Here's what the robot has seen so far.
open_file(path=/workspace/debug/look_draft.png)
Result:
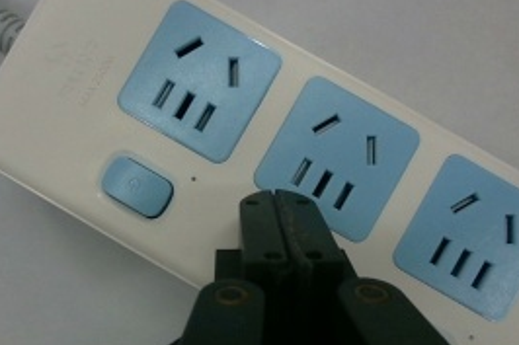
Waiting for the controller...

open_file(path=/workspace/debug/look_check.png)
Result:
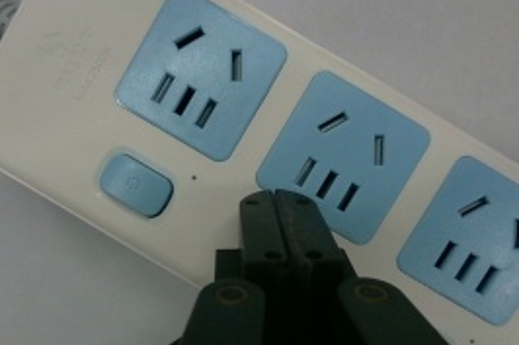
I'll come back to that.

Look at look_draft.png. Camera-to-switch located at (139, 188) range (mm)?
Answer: 115 mm
